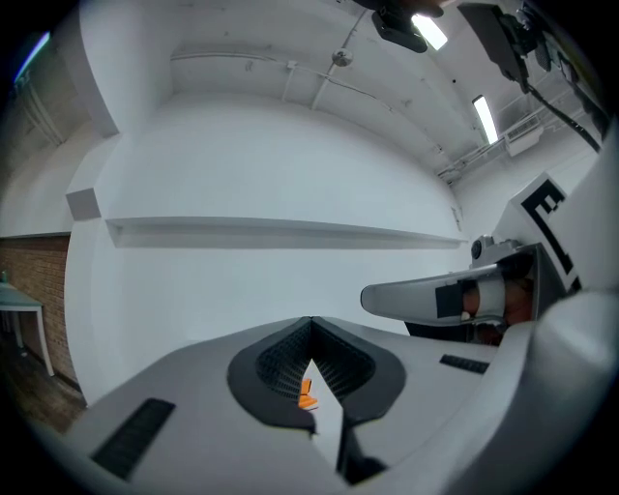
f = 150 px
### The surface at <300, 260> closer than the surface at <430, 252>?
Yes

### Say the depth of the surface at <383, 192>. Answer in meters. A rough figure will do.
It's 1.4 m away.

### Taking depth into account, what's the distance between the surface at <432, 198> and the surface at <300, 260>, in meters? A rough figure will do.
Best guess: 2.4 m.

